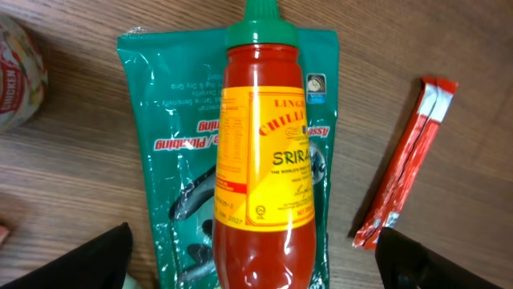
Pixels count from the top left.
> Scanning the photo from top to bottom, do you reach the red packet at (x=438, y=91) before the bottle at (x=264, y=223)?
yes
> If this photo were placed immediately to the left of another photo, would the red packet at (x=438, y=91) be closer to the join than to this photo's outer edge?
yes
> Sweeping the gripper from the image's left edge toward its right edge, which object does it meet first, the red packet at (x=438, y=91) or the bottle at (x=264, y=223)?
the bottle
